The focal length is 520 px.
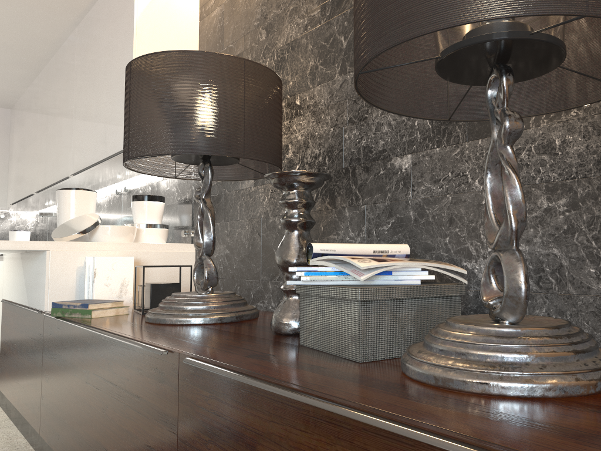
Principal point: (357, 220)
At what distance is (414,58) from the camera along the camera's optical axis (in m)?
1.32

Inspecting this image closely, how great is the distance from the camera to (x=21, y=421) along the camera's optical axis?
275 cm

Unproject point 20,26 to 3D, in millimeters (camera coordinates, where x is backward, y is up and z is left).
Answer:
(-3492, 1313, 2278)

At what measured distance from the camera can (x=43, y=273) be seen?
7.69 feet

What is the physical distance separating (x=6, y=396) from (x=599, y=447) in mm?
3304

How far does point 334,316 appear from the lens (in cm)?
119

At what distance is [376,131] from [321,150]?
1.01 ft

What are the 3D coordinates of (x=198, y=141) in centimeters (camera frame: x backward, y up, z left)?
(-173, 26, 53)

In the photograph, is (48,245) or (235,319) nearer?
(235,319)

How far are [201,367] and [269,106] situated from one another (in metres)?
1.09

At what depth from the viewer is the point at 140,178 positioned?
3394 mm

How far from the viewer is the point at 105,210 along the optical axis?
12.8ft

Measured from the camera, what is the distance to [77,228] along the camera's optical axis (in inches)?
98.9

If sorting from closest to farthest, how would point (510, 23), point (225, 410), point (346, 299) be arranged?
point (510, 23), point (225, 410), point (346, 299)

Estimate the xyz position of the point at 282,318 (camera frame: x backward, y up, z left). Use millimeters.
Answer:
(-1514, -288, 221)

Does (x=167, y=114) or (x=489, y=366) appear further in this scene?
(x=167, y=114)

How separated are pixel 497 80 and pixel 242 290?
1.69 m

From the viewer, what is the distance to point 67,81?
364 centimetres

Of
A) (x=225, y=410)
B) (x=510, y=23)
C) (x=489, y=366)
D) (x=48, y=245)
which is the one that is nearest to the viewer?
(x=489, y=366)

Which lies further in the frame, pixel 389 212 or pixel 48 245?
pixel 48 245

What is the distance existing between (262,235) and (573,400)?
66.7 inches

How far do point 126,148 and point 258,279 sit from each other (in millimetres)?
797

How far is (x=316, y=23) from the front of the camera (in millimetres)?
2070
